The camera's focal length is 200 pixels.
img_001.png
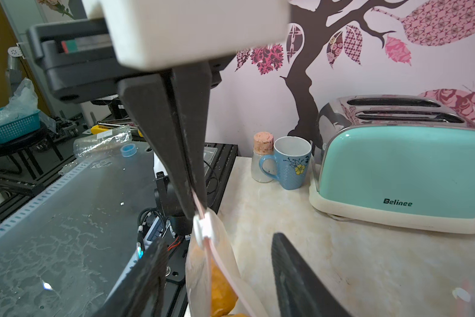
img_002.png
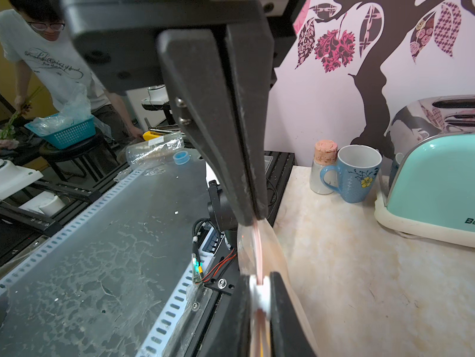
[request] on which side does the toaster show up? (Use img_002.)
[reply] right
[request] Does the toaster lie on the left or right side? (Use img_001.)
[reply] right
